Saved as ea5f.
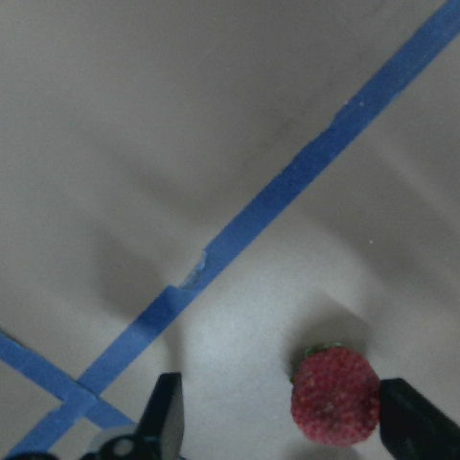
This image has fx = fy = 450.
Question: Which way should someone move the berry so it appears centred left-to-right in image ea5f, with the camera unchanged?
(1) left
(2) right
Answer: 1

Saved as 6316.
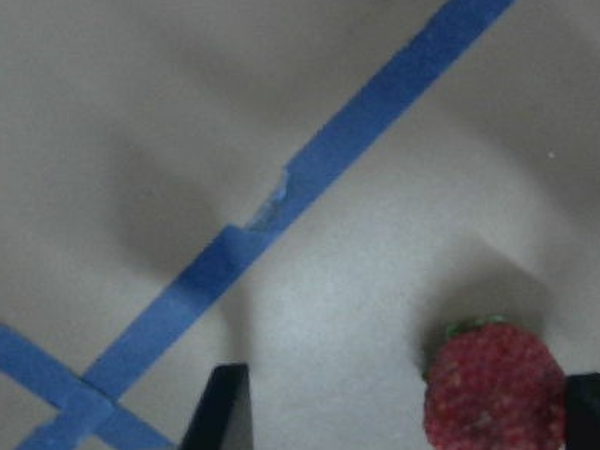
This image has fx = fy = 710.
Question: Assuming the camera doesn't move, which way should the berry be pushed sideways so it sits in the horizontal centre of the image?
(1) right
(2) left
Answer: 2

